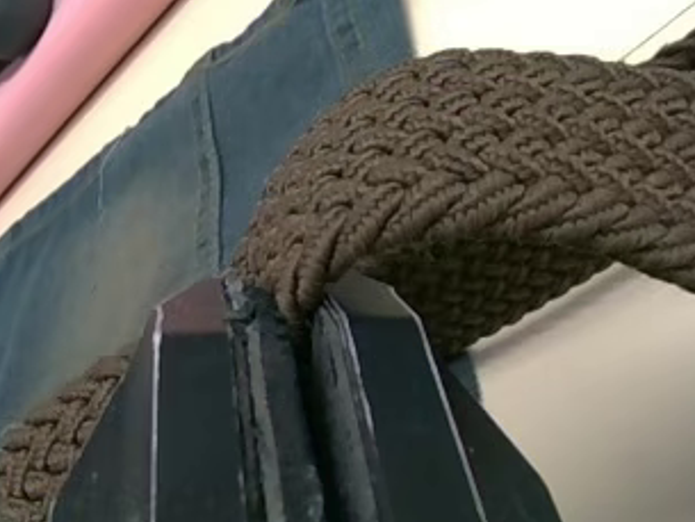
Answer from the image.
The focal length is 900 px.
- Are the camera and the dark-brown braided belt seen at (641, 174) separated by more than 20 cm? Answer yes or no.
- no
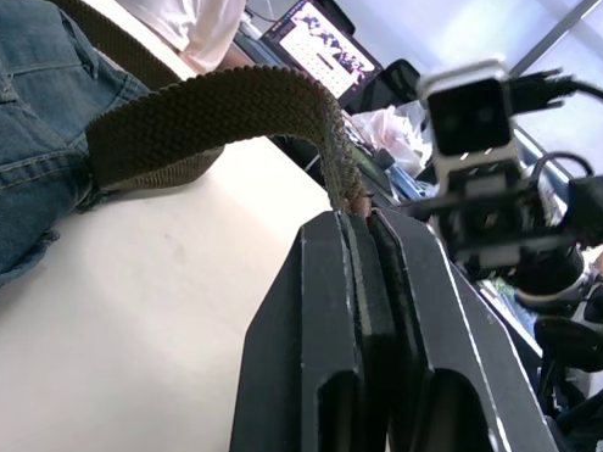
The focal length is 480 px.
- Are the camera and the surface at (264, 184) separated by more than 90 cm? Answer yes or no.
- no
